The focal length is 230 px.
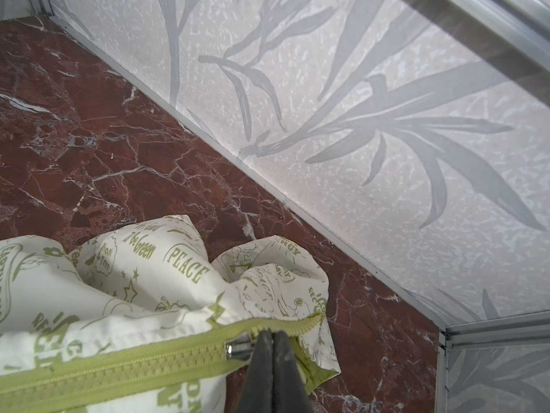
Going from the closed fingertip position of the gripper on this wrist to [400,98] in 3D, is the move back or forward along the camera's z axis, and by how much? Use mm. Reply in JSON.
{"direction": "forward", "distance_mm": 238}

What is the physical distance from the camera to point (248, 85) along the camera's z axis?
1.421ft

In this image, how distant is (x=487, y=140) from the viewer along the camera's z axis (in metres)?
0.312

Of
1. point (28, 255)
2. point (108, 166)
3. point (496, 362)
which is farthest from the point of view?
point (496, 362)

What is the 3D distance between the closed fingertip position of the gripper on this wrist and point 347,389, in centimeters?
37.5

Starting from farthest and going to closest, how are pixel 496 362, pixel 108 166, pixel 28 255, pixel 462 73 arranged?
pixel 496 362
pixel 108 166
pixel 462 73
pixel 28 255

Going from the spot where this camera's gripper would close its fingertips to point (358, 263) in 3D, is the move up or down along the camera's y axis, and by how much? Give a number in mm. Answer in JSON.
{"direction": "down", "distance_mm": 64}

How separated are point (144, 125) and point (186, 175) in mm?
142

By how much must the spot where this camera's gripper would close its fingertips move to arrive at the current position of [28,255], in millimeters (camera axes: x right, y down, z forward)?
(-188, -16, 81)

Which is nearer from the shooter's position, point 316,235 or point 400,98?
point 400,98

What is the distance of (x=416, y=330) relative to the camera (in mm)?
472

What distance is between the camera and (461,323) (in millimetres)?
507

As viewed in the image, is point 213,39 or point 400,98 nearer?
point 400,98

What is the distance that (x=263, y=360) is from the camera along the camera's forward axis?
7.4 centimetres

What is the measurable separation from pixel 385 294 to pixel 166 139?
1.798 feet

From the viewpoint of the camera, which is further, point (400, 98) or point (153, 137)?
point (153, 137)

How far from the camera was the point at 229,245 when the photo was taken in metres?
0.418

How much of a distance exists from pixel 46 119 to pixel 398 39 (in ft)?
1.906

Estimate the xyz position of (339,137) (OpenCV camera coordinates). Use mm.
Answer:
(112, -112, 407)

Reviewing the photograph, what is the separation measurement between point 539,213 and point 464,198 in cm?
8.4

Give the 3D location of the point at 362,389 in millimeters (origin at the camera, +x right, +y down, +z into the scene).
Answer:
(143, 279, 379)

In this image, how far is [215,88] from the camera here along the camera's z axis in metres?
0.473

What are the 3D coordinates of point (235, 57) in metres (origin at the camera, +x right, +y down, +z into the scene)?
(-0.071, -0.247, 0.414)

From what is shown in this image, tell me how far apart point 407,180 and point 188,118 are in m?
0.485

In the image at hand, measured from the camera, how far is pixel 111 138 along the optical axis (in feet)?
1.437

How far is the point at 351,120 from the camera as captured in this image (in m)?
0.381

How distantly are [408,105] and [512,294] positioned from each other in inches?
14.58
